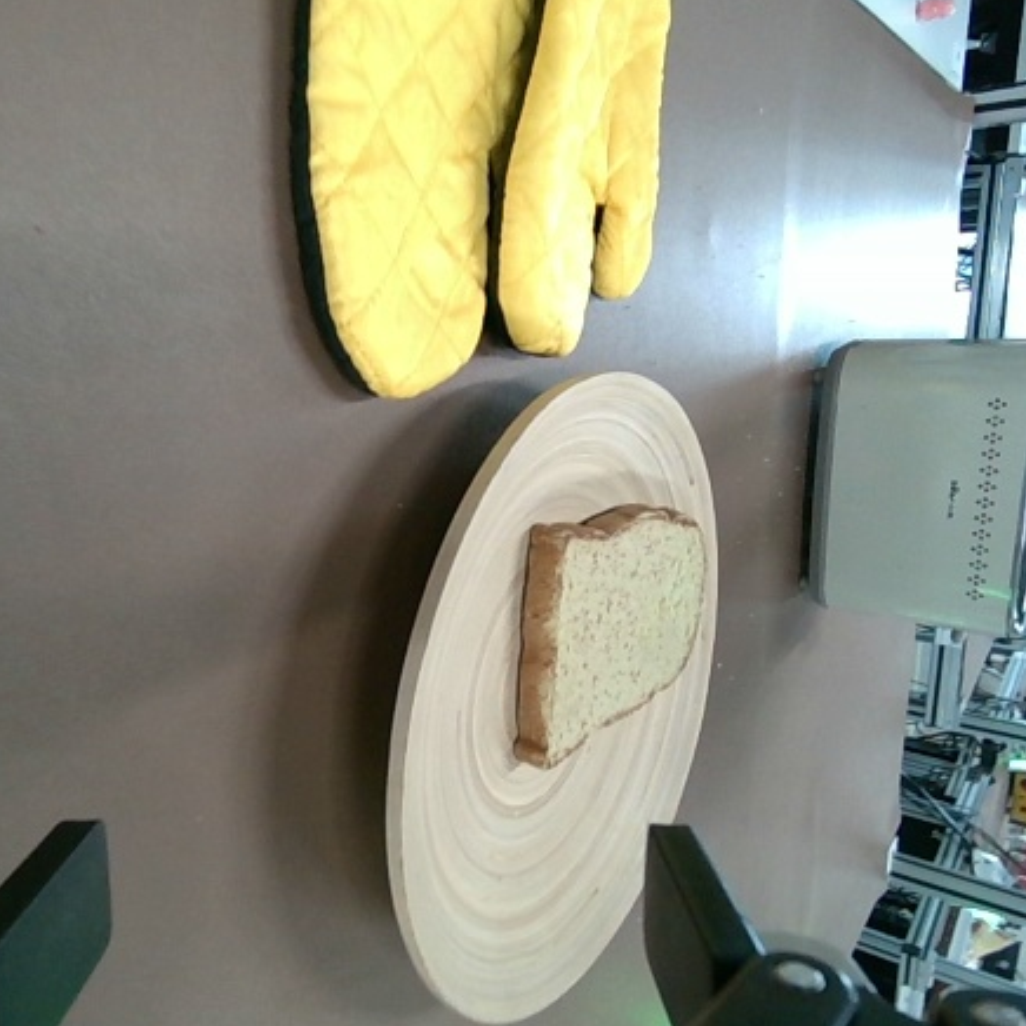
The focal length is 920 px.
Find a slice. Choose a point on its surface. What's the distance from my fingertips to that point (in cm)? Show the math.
Where the fingertips would meet: pixel (376, 877), depth ≈ 16.4 cm
Slice: pixel (610, 610), depth ≈ 44.7 cm
Forward = object depth − fingertip depth = 44.7 − 16.4 = 28.3 cm
Right of the fingertips ≈ 9.7 cm
Down from the fingertips ≈ -2.4 cm
Total distance = √(forward² + right² + down²) = √(28.3² + 9.7² + (-2.4)²) = 30.0 cm
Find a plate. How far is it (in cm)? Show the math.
Pixel: (516, 862)
Opposite edges: (486, 1022), (616, 374)
Size in pixels = √((616 − 486)² + (1022 − 374)²) = 661 px
Real size ≈ 28.7 cm
Distance = focal length × real size ÷ size in pixels = 920 × 28.7 ÷ 661 = 39.9 cm
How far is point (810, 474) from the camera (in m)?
0.846
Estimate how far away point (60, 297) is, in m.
0.242
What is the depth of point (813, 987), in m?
0.102
